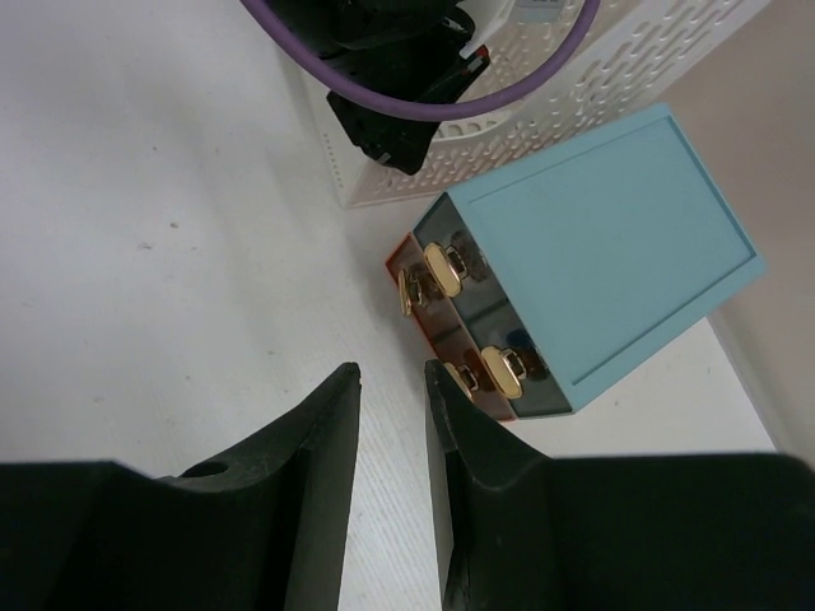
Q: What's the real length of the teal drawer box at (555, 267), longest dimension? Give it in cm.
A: 26.3 centimetres
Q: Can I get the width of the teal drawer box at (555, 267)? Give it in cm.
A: 15.8 centimetres
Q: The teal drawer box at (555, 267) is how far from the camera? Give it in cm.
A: 33.1 centimetres
